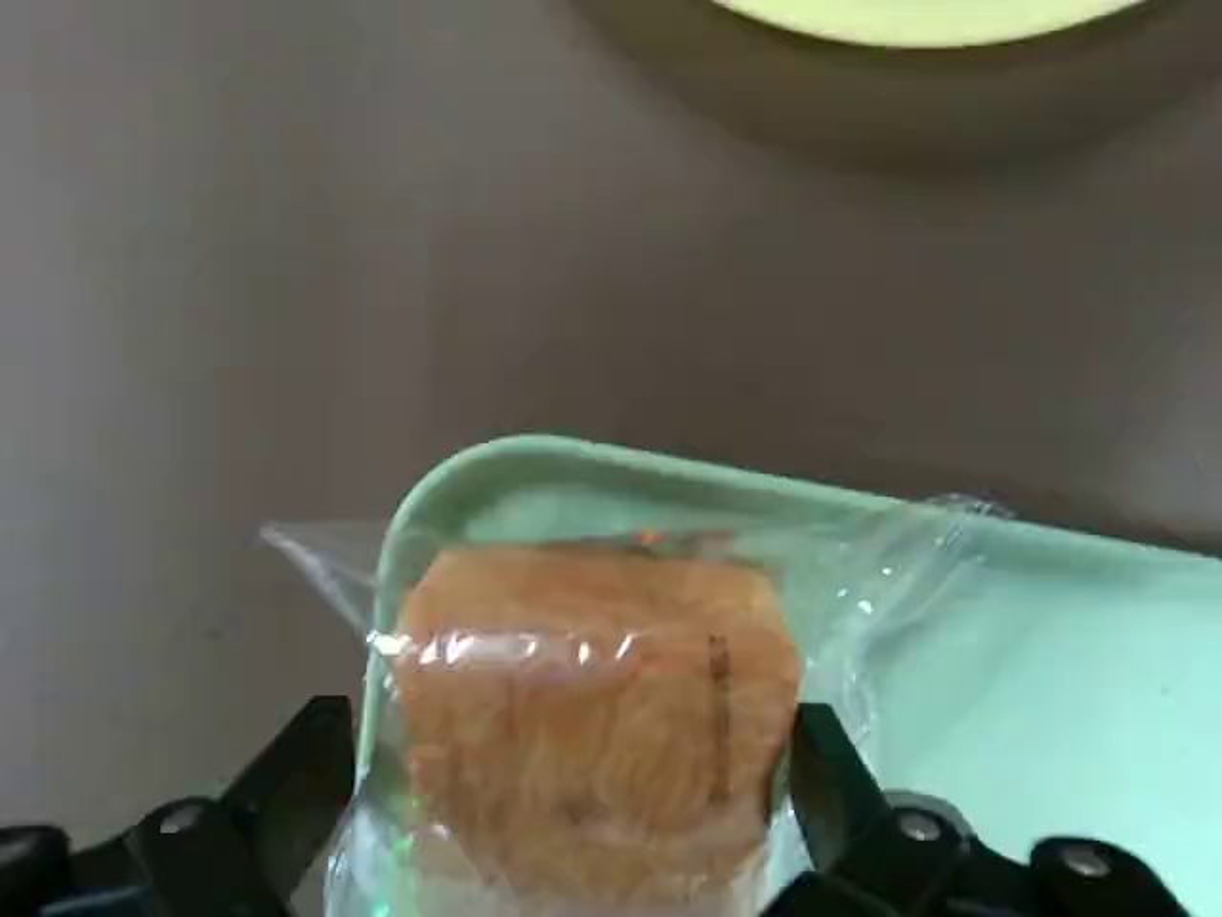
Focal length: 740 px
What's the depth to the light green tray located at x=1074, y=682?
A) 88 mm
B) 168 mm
B

